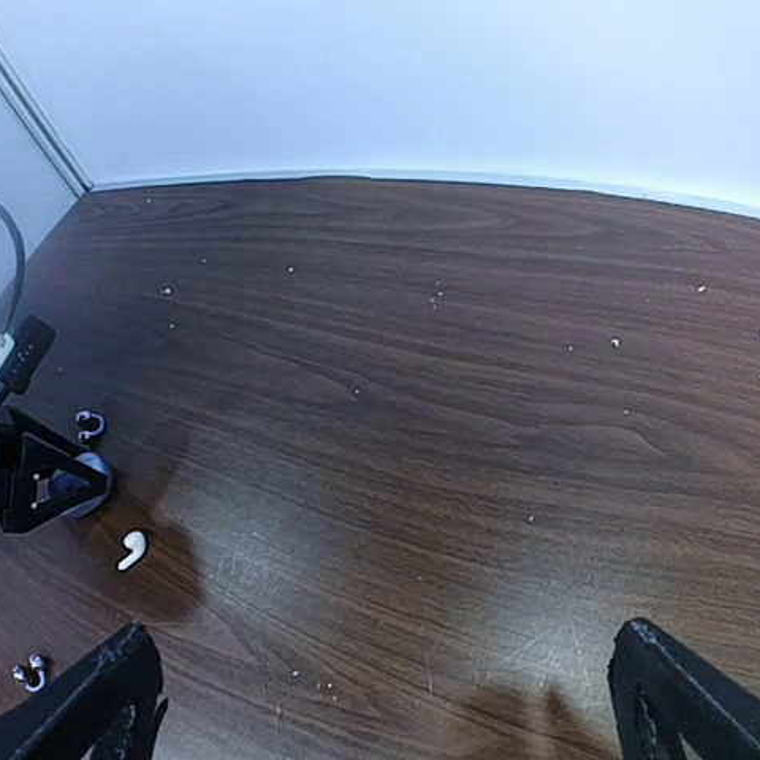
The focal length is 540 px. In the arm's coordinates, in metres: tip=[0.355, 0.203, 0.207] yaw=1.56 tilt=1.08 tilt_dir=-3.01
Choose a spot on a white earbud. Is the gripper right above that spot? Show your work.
White earbud: at (136, 542)
Going straight down, the gripper lands at: (486, 698)
Error right in the image ≈ -0.231 m
Error up in the image ≈ 0.105 m
Image right, in the arm's axes = (cos(yaw), sin(yaw)) = (cos(1.56), sin(1.56)) = (0.011, 1.000)
Image up, in the arm's axes = (-sin(yaw), cos(yaw)) = (-1.000, 0.011)
Move = error right × image right + error up × image up = -0.231 × (0.011, 1.000) + 0.105 × (-1.000, 0.011) = (-0.108, -0.230) m
Goal = tip + move = (0.355, 0.203) + (-0.108, -0.230) = (0.247, -0.027) m
Distance to move = √((-0.108)² + (-0.230)²) = 0.254 m
Lined up (within 0.02 m)? 0.254 ≥ 0.02, so no
